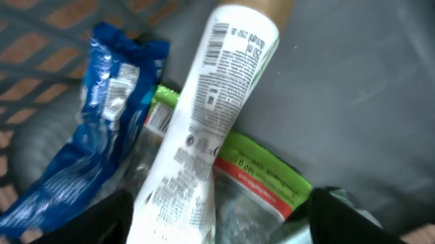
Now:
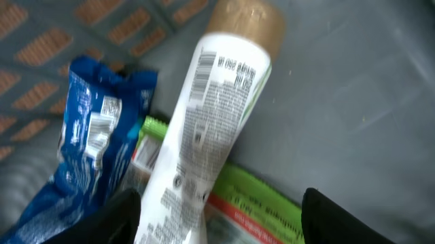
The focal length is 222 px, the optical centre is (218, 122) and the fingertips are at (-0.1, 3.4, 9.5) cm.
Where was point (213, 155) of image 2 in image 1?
[225, 114]
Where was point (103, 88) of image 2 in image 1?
[121, 54]
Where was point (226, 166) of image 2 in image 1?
[232, 132]
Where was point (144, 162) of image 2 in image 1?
[156, 126]
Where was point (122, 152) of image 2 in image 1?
[136, 116]
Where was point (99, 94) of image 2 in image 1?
[117, 60]
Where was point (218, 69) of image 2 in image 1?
[231, 37]
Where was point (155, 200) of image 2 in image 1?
[169, 157]
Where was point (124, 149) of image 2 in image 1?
[138, 114]
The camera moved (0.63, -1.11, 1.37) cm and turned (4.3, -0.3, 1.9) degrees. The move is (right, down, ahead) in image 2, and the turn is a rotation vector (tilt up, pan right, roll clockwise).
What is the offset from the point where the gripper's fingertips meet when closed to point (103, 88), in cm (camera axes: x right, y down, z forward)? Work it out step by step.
In image 1: (121, 54)
Lens distortion: small
Corrected for the turn = (121, 54) rotated by (-4.3, 0.3, -1.9) degrees = (122, 75)
Parallax in x = 122 - 103 = 19 px
Pixels from centre = 122 - 218 = -96 px
Depth = (focal length × move right - pixels from centre × move ahead) / parallax = (222 × 0.63 - (-96) × 1.37) / 19 = (139.86 - (-131.52)) / 19 = 271.38 / 19 = 14.3 cm
Right of the camera = (x - centre x) × depth / focal length = (103 - 218) × 14.3 / 222 = -7.4 cm
Down from the camera = (y - centre y) × depth / focal length = (88 - 122) × 14.3 / 222 = -2.2 cm
From the fingertips = (right, down, depth) - fingertips = (-7.4, -2.2, 14.3) - (-0.1, 3.4, 9.5) = (-7.3, -5.6, 4.8) cm
Between the fingers? no
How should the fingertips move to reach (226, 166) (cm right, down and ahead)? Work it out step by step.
In image 1: (232, 132)
Lens distortion: small
Corrected for the turn = (232, 132) rotated by (-4.3, 0.3, -1.9) degrees = (234, 148)
Parallax in y = 148 - 166 = -18 px
Pixels from centre = 148 - 122 = 26 px
Depth = (focal length × move down - pixels from centre × move ahead) / parallax = (222 × (-1.11) - 26 × 1.37) / (-18) = (-246.42 - 35.62) / (-18) = -282.04 / (-18) = 15.7 cm
Right of the camera = (x - centre x) × depth / focal length = (226 - 218) × 15.7 / 222 = 0.6 cm
Down from the camera = (y - centre y) × depth / focal length = (166 - 122) × 15.7 / 222 = 3.1 cm
From the fingertips = (right, down, depth) - fingertips = (0.6, 3.1, 15.7) - (-0.1, 3.4, 9.5) = (0.7, -0.3, 6.2) cm
Between the fingers? no
